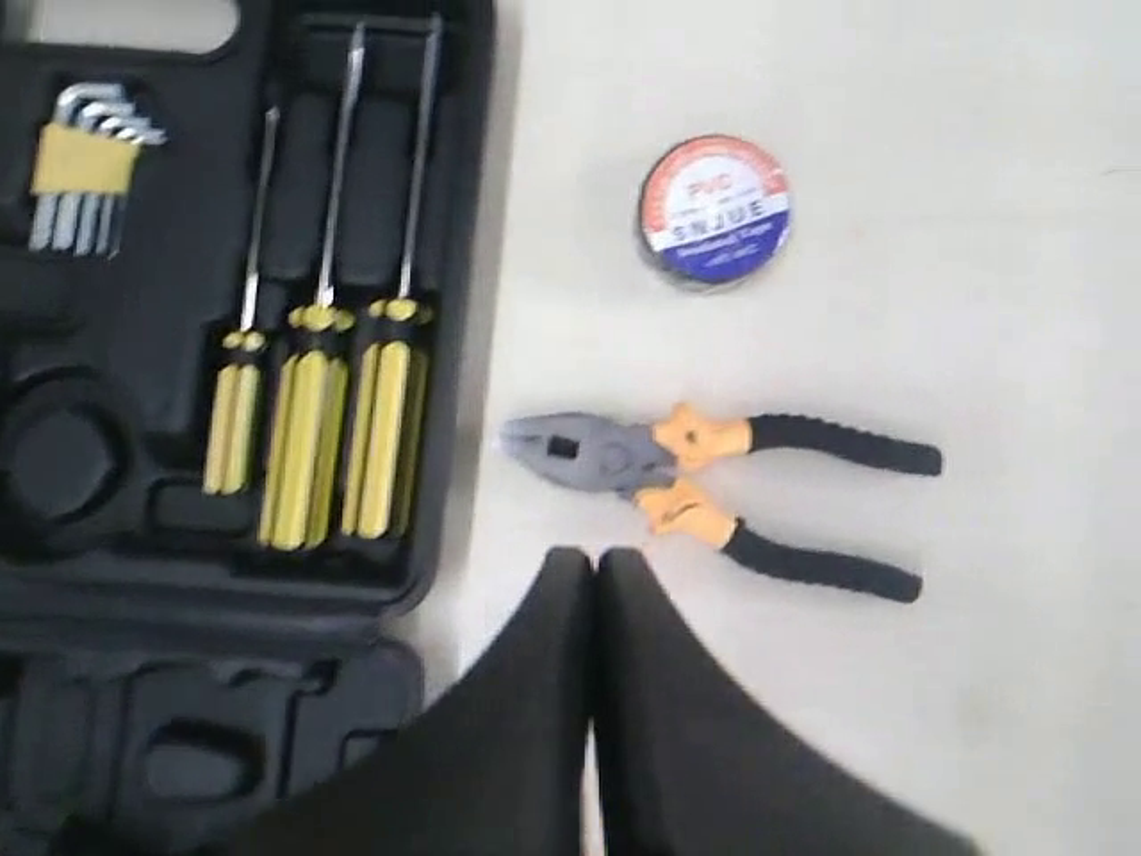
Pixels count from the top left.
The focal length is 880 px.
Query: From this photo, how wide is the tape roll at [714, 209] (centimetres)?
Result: Somewhere near 5.2cm.
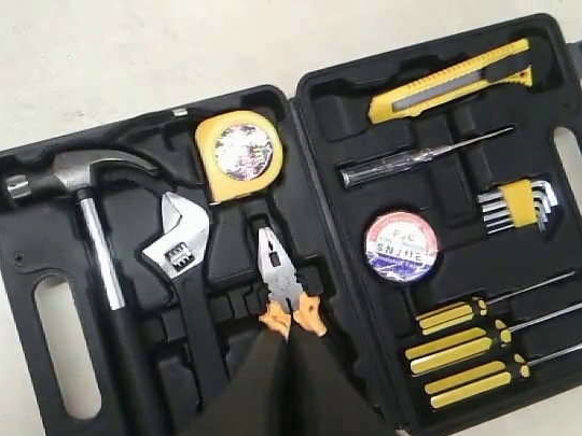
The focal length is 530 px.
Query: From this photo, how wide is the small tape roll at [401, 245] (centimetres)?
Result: Somewhere near 5.1cm.
